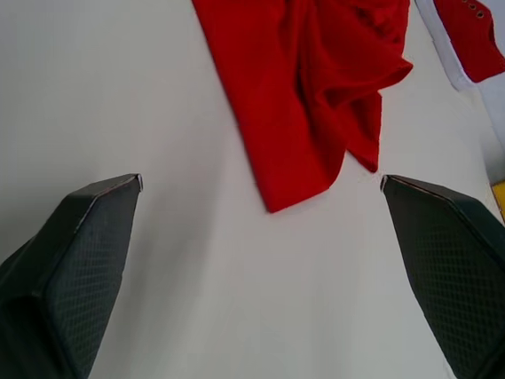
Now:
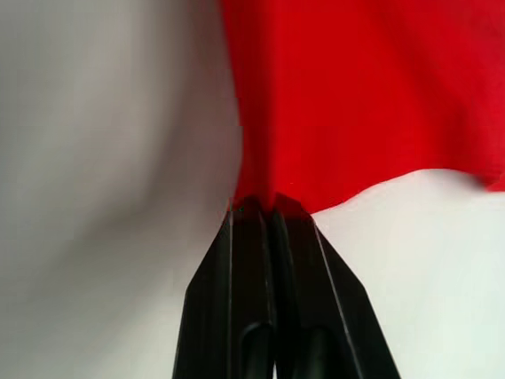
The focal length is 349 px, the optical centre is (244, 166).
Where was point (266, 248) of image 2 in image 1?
on the gripper
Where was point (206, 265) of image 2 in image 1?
on the gripper
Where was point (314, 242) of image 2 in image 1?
on the gripper
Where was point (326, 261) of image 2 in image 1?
on the gripper
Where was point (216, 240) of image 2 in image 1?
on the gripper
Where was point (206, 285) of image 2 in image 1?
on the gripper
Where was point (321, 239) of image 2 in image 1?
on the gripper
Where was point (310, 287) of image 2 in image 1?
on the gripper
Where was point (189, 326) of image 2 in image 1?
on the gripper
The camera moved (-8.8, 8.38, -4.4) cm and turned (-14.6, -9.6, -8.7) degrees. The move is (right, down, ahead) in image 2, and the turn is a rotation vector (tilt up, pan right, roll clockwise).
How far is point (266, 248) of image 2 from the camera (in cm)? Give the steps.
In image 1: it moves with the camera, so can't triangulate
Depth: about 6.9 cm
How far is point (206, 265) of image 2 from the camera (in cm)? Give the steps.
In image 1: it moves with the camera, so can't triangulate
Depth: about 6.6 cm
